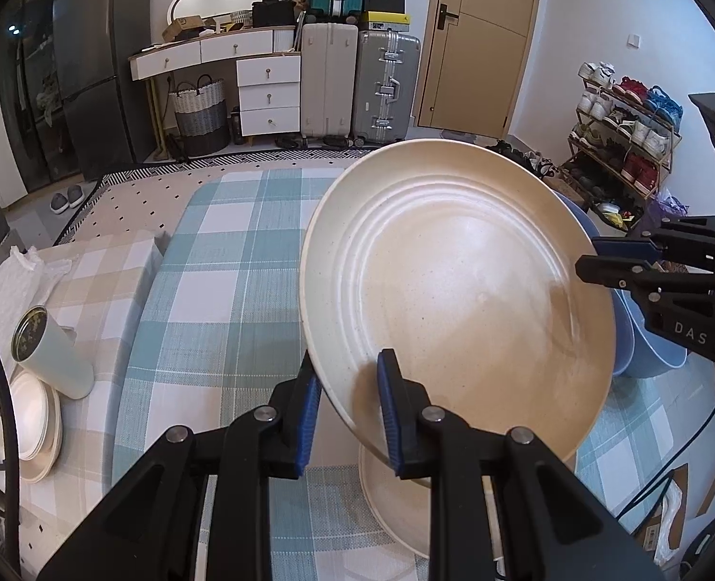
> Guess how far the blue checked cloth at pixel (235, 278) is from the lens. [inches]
15.7 in
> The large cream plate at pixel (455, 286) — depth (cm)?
17.9 cm
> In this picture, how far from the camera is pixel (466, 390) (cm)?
15.7 cm
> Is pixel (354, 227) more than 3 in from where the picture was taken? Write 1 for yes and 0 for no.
1
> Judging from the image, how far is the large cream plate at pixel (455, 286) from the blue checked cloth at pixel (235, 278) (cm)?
32.3 cm
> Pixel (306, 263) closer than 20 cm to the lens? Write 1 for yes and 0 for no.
1
